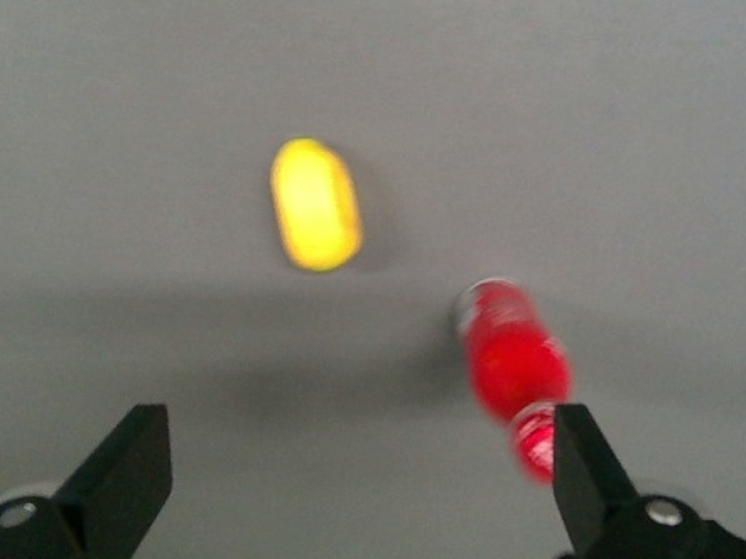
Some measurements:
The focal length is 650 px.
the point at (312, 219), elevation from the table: 6 cm.
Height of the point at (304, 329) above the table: 0 cm.
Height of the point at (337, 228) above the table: 5 cm.
